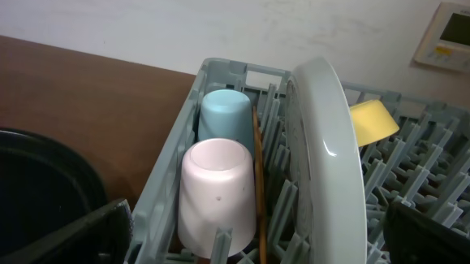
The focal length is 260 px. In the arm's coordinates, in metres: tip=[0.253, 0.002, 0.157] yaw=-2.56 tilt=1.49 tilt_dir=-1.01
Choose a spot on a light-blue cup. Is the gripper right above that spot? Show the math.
Light-blue cup: at (225, 112)
Going straight down, the gripper lands: below the picture
Offset right in the picture: about -0.023 m
Offset up in the picture: about 0.189 m
Picture right, in the arm's axes = (cos(yaw), sin(yaw)) = (cos(-2.56), sin(-2.56)) = (-0.836, -0.549)
Picture up, in the arm's axes = (-sin(yaw), cos(yaw)) = (0.549, -0.836)
Move = offset right * picture right + offset up * picture up = -0.023 * (-0.836, -0.549) + 0.189 * (0.549, -0.836) = (0.123, -0.145) m
Target = tip + move = (0.253, 0.002) + (0.123, -0.145) = (0.376, -0.143) m
Distance to move = sqrt(0.123^2 + (-0.145)^2) = 0.190 m
Lined up (within 0.02 m)? 0.190 >= 0.02, so no
